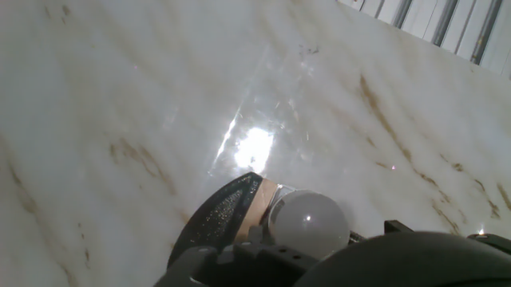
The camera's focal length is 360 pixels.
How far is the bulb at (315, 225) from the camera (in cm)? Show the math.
True size ≈ 5.5 cm
Edges: (271, 209), (348, 237)
Size in the image = √((348 - 271)² + (237 - 209)²) = 82 px
Distance from the camera = focal length × true size / size in the image = 360 × 5.5 / 82 = 24.1 cm
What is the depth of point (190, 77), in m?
0.347
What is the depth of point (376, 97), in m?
0.359
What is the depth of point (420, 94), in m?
0.363
